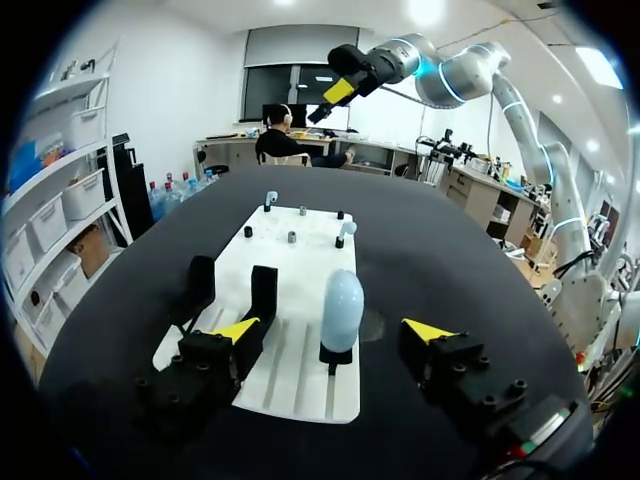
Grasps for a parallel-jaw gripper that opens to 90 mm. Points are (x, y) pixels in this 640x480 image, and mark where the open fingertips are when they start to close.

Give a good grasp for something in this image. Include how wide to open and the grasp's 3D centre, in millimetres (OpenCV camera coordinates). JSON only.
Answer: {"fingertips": [[304, 320], [371, 325]], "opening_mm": 44, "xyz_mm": [6, 52, 130]}

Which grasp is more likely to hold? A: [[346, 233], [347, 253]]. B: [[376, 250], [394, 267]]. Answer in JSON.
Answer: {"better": "A", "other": "misses"}

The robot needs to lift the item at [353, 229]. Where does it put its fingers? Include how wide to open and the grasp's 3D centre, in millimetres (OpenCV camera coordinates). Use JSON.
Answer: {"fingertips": [[322, 237], [367, 245]], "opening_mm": 58, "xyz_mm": [19, -3, 265]}

